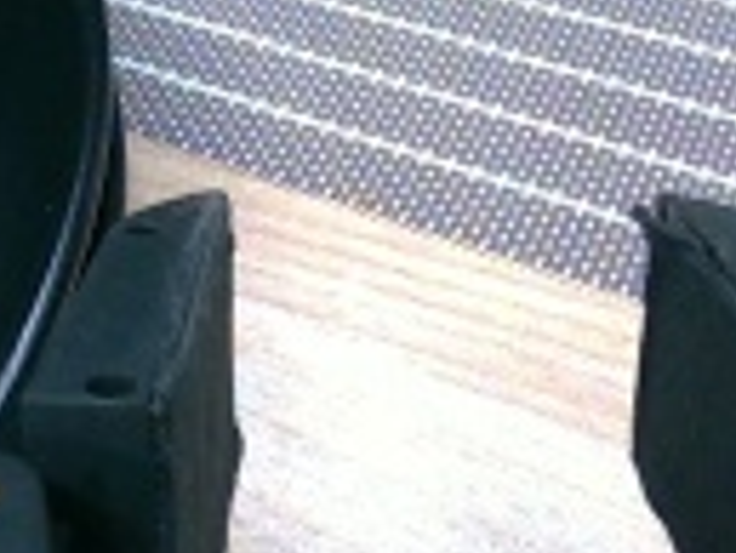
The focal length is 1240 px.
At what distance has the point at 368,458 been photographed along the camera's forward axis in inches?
6.00

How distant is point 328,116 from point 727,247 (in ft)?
0.343

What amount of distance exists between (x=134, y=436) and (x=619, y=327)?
0.337ft

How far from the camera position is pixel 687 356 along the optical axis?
3.65 inches

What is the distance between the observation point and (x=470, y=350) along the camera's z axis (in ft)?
0.530

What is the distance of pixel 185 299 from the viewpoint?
8.4 centimetres

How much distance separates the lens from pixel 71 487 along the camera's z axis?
72mm

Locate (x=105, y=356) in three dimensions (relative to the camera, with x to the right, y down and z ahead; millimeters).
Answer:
(-16, 5, 75)

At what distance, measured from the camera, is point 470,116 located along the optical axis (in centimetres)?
18.6

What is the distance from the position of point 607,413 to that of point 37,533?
0.102 meters

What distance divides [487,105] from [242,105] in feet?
0.122

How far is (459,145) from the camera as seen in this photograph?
0.183 meters

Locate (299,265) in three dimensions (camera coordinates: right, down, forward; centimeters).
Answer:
(-0.9, -0.2, 17.1)

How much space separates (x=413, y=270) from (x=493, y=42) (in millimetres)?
47

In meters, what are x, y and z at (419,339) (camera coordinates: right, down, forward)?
(0.007, 0.008, 0.163)

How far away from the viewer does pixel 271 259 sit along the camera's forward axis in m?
0.171

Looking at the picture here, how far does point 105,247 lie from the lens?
0.090 meters
